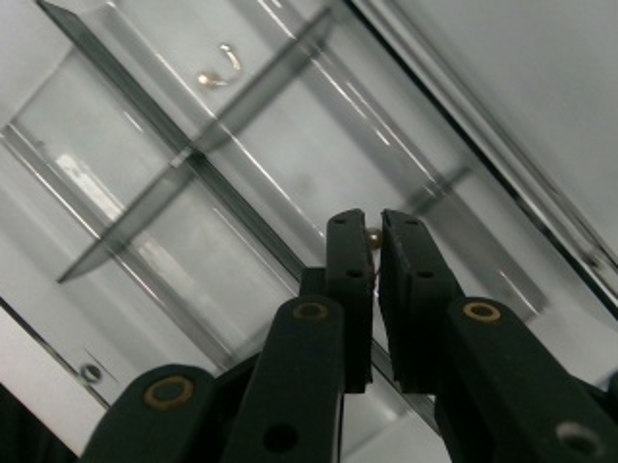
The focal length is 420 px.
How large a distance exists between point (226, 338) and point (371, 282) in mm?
96

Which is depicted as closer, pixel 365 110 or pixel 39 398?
pixel 365 110

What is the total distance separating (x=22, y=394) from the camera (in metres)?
0.178

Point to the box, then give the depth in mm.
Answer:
(168, 145), 150 mm

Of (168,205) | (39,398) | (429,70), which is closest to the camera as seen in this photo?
(429,70)

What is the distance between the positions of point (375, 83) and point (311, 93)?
0.070ft

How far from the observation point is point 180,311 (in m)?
0.161

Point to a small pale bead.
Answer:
[373,236]

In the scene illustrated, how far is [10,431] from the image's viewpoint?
245 millimetres

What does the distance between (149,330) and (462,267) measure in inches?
4.67

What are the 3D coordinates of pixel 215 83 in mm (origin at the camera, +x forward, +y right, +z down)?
(144, -31, -50)

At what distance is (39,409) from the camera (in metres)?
0.178

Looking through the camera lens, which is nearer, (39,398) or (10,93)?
(10,93)

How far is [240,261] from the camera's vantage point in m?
0.154

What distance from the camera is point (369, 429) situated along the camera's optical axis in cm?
16.0

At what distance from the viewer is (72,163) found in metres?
0.155

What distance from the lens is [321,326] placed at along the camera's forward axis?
0.066 meters

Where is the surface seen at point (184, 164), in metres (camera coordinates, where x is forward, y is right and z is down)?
(0.150, -0.043, -0.023)
